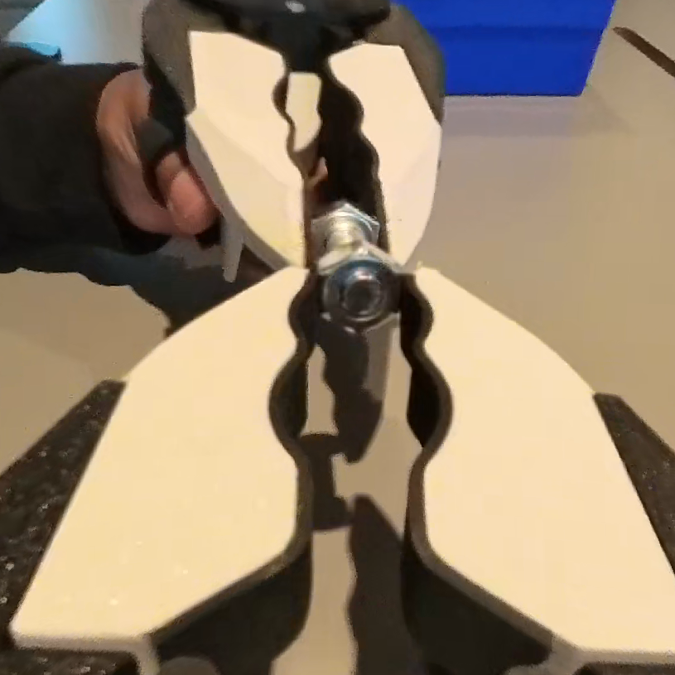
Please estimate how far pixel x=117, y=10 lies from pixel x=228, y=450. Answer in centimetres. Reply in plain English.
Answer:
Estimated: 72.1 cm.
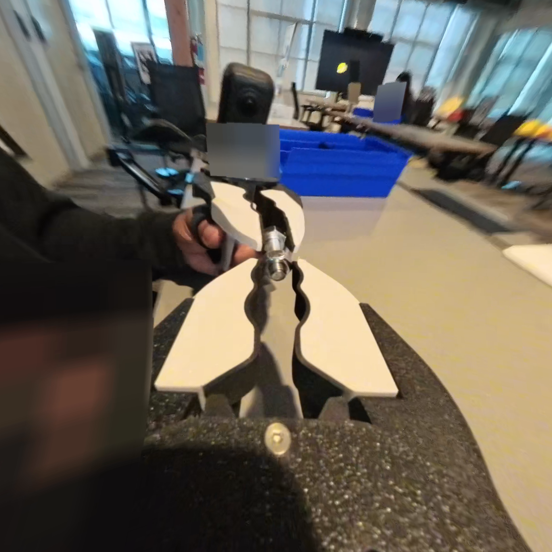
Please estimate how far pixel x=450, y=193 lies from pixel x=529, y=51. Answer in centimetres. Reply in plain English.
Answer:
Estimated: 746.2 cm.
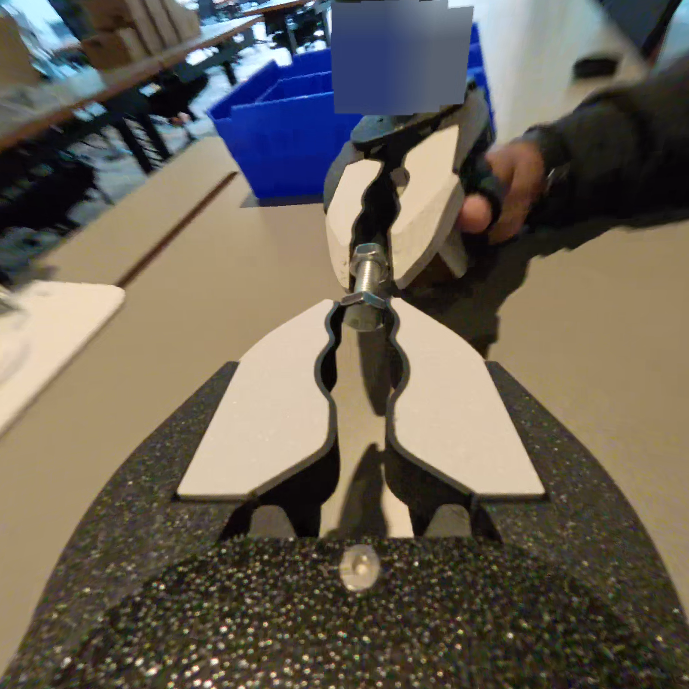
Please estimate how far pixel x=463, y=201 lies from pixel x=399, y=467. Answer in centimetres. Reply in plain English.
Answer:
Estimated: 12.8 cm.
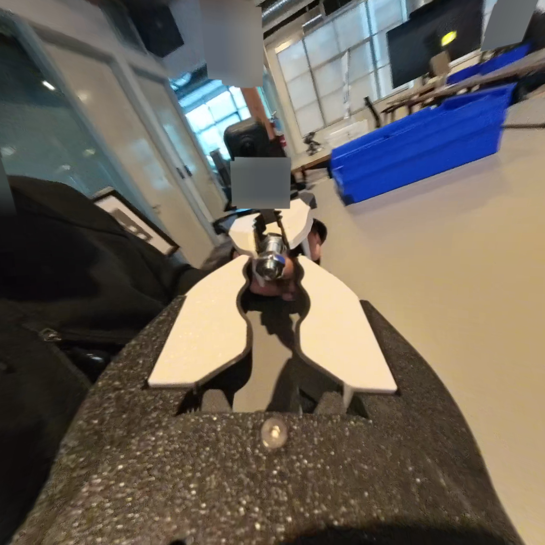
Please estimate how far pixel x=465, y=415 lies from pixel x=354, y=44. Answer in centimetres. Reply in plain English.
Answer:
Estimated: 704.7 cm.
